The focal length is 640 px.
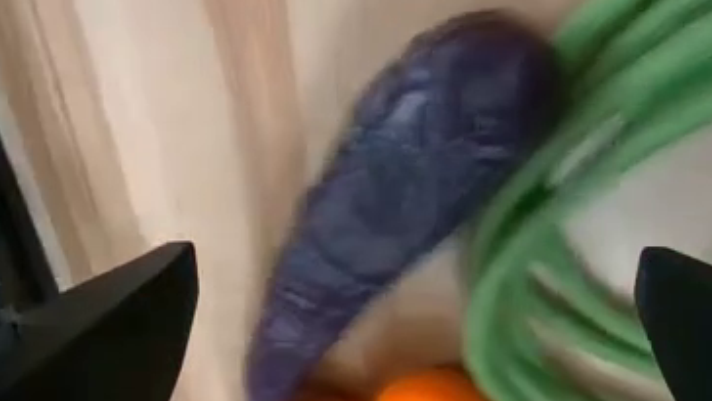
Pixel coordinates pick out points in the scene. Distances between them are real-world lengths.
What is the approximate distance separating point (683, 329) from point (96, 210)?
0.617ft

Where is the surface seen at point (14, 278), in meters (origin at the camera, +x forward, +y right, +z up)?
(0.207, -0.110, -0.025)

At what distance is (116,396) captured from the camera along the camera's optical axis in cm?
8.1

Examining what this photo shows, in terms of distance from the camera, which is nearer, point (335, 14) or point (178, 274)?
point (178, 274)

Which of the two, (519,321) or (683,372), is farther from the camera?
(519,321)

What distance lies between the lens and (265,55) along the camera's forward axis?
0.588 feet

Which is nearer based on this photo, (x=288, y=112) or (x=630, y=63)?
(x=630, y=63)

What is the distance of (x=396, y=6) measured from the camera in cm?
16.4

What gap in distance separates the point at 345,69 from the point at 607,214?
0.269 ft

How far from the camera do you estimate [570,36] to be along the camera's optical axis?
0.143m

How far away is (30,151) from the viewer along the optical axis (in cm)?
20.2

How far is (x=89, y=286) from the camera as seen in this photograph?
8.5cm

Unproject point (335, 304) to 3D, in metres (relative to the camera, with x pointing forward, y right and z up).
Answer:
(0.192, -0.006, -0.031)

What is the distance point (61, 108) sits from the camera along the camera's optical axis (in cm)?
20.0

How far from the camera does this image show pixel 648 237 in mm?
171

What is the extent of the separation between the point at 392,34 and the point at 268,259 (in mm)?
91

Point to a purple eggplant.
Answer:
[400,190]
